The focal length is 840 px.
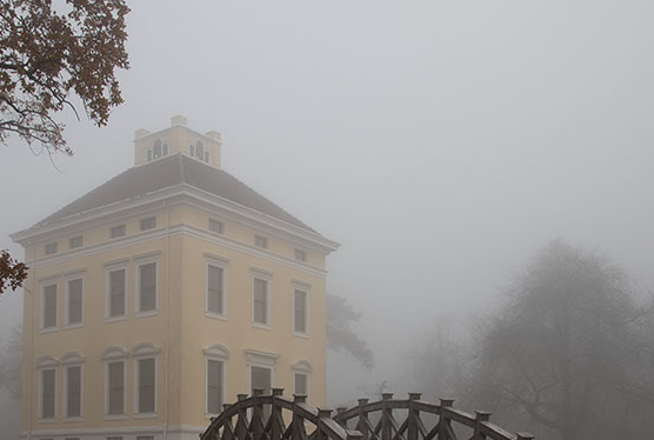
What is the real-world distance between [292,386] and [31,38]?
80.4ft

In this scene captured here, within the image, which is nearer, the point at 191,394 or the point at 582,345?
the point at 191,394

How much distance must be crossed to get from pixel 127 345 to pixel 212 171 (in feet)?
32.2

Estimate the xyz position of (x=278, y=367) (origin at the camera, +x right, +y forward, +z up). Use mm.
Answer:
(-2044, 35021, -6184)

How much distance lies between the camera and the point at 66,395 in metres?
33.8

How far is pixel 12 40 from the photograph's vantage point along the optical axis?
13429mm

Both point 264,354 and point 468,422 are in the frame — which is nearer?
point 468,422

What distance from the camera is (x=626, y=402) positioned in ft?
129

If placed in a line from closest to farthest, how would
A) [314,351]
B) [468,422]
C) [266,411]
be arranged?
[468,422] → [266,411] → [314,351]

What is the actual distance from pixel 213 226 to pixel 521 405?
20.1m

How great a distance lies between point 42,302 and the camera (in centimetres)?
3588

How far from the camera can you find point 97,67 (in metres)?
14.0

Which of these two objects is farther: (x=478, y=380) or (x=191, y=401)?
(x=478, y=380)

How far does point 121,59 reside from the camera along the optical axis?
46.9 ft

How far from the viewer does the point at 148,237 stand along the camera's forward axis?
3218cm

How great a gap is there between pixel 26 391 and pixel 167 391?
28.7 feet

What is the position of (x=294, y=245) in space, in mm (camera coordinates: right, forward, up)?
(-1443, 37119, -1121)

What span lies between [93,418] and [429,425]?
3274 cm

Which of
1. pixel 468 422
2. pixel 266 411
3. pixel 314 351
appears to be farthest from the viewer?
pixel 314 351

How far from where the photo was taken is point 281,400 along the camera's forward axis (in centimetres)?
1529

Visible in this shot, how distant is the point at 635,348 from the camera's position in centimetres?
3979

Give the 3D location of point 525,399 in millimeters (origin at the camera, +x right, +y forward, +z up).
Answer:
(9656, 42250, -8840)

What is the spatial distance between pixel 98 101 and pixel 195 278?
17789mm
